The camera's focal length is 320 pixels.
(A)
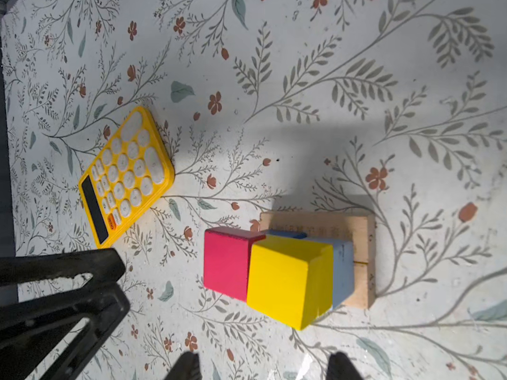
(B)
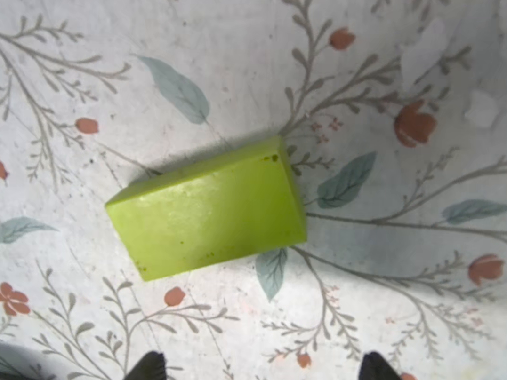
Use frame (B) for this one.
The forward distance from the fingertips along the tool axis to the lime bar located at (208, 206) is 2.3 centimeters.
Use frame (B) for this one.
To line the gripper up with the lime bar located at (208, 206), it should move 1.6 centimeters left and 3.9 centimeters up.
